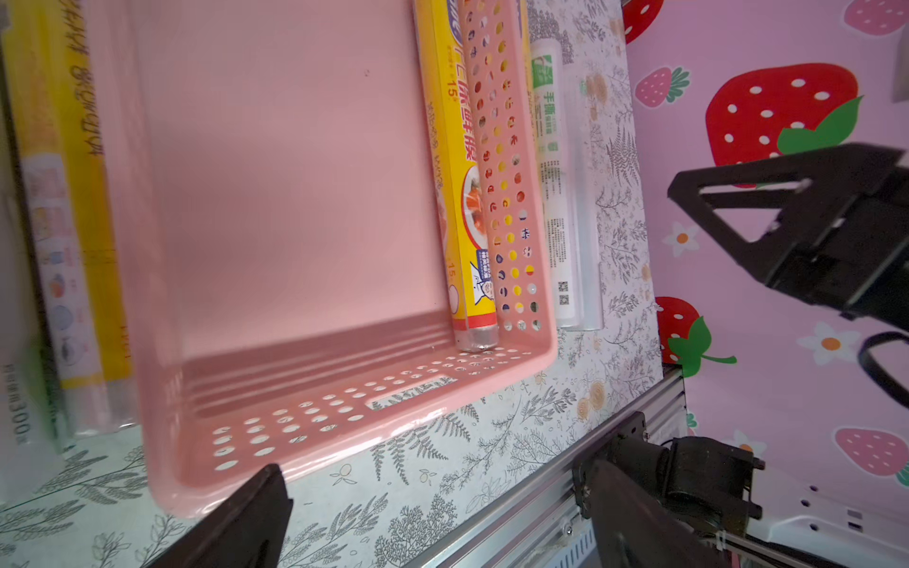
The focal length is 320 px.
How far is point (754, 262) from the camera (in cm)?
17.5
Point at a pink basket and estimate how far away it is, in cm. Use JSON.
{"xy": [272, 202], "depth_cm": 21.8}
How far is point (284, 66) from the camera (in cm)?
22.8
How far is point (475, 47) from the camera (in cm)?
28.9
